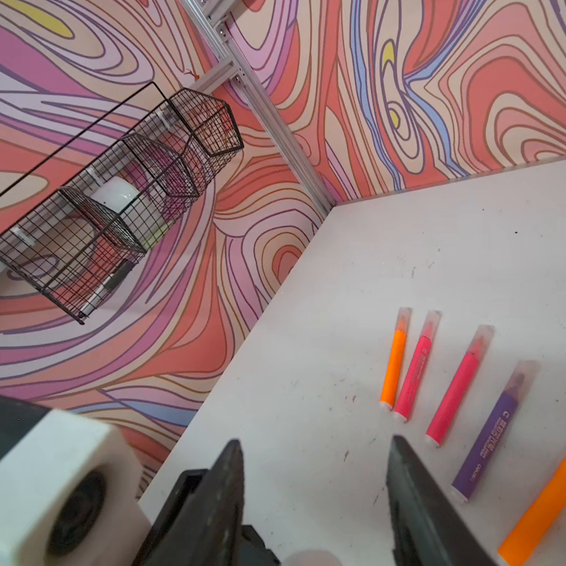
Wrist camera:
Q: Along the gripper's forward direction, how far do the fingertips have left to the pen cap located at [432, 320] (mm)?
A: 300 millimeters
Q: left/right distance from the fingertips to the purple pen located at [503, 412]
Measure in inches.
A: Right 6.9 inches
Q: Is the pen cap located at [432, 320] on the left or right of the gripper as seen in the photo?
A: Right
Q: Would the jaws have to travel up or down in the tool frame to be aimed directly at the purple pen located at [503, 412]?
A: Down
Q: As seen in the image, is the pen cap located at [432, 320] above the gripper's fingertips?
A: Yes
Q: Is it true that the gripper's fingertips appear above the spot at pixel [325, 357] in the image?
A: No
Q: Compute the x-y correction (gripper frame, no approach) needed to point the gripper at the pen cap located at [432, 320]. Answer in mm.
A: Right 151 millimeters, down 171 millimeters
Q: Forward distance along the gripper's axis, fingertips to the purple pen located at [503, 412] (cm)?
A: 16.3 centimeters
